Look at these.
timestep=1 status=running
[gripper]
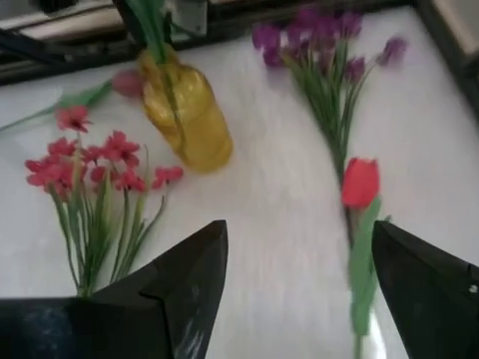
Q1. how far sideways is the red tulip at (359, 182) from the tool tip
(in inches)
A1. right by 2.8 in

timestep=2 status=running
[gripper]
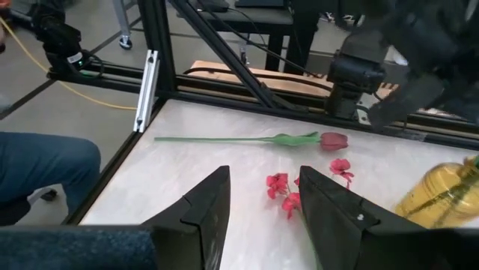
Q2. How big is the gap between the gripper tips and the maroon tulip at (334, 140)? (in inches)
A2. 13.6 in

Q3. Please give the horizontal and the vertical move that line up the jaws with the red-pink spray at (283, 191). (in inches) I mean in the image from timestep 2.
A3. right by 2.0 in, then down by 5.6 in

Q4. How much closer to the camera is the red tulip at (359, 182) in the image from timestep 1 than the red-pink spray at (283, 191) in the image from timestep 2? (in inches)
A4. 2.3 in

